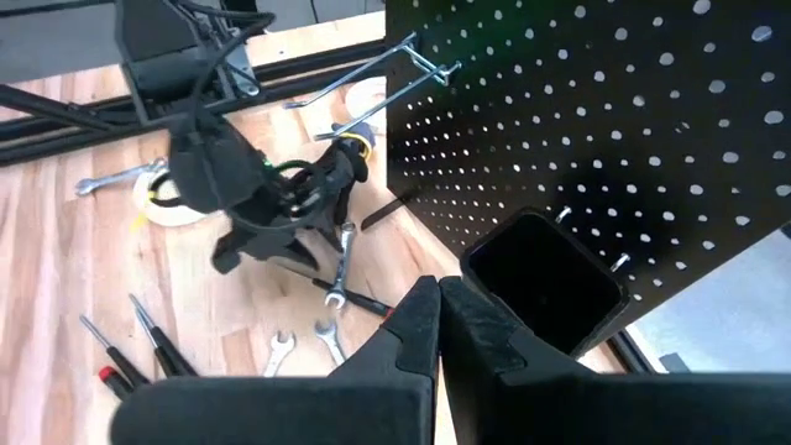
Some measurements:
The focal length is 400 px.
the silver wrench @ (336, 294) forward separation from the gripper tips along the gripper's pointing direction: 32.1 cm.
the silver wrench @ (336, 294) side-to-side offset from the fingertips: 9.1 cm left.
